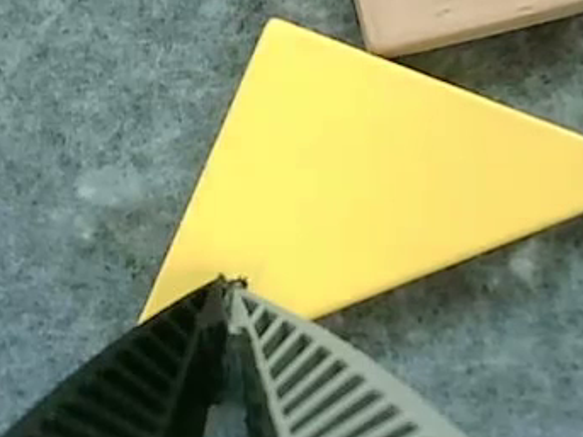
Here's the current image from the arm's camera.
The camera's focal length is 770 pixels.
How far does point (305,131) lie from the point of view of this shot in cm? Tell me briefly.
12.3 cm, roughly.
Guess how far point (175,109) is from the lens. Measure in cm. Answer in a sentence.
The depth is 13.4 cm.
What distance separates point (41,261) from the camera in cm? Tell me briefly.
Approximately 13.6 cm.
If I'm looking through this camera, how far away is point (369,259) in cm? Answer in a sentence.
I'd say 12.1 cm.
